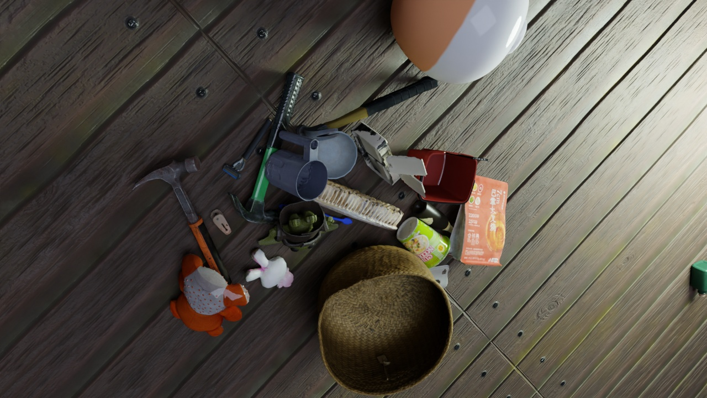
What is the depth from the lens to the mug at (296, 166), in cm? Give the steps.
Edge pixels: (270, 155), (327, 181)
Actual span across the view: about 12.6 cm
Apparent span = sqrt((327 - 270)^2 + (181 - 155)^2) = 63 px
Focal length: about 510 px
Depth = focal length * actual span / apparent span = 510 * 12.6 / 63 = 102.0 cm
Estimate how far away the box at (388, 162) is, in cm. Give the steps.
Edge pixels: (352, 130), (424, 176)
Actual span across the view: about 18.3 cm
Apparent span = sqrt((424 - 352)^2 + (176 - 130)^2) = 85 px
Depth = focal length * actual span / apparent span = 510 * 18.3 / 85 = 109.8 cm
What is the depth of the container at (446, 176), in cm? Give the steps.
Edge pixels: (409, 149), (485, 160)
Actual span across the view: about 17.6 cm
Apparent span = sqrt((485 - 409)^2 + (160 - 149)^2) = 77 px
Depth = focal length * actual span / apparent span = 510 * 17.6 / 77 = 116.6 cm
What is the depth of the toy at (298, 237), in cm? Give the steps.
Edge pixels: (258, 243), (338, 225)
Actual span across the view: about 17.6 cm
Apparent span = sqrt((338 - 258)^2 + (243 - 225)^2) = 82 px
Depth = focal length * actual span / apparent span = 510 * 17.6 / 82 = 109.5 cm
